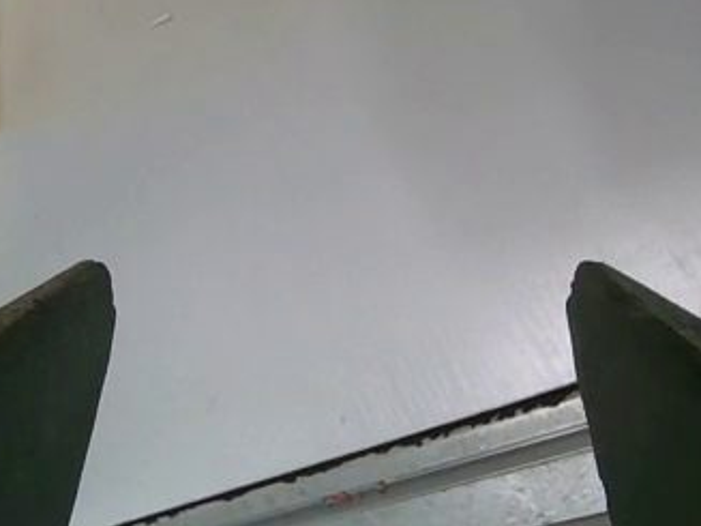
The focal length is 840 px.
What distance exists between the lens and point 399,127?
27.3cm

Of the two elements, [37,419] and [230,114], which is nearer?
[37,419]

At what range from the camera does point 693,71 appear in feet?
0.750

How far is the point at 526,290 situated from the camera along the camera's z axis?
272 mm

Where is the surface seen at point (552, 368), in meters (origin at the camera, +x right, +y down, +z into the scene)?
(0.066, 0.034, 0.277)

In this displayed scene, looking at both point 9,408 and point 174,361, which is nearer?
point 9,408

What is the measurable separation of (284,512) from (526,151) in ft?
0.599

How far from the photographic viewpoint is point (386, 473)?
0.320 metres

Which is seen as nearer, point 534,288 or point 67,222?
point 534,288

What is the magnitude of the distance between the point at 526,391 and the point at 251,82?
0.142 meters

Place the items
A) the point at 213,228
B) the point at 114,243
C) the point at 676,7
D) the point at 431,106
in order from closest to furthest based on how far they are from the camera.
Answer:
the point at 676,7
the point at 431,106
the point at 213,228
the point at 114,243

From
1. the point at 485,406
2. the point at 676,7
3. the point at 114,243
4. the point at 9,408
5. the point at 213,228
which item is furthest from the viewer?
the point at 114,243

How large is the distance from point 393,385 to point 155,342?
108 mm

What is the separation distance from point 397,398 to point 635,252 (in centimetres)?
10.2

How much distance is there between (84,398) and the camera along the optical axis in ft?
0.442

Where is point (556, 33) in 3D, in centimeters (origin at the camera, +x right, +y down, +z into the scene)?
(6.1, -6.8, 24.1)

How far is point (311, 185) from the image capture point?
295 millimetres

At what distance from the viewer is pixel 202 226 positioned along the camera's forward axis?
0.323 metres

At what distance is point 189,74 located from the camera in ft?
0.996

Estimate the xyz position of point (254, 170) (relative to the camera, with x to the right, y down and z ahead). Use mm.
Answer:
(-35, -34, 304)

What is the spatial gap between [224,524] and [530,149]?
214 mm

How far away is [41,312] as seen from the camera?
117 mm
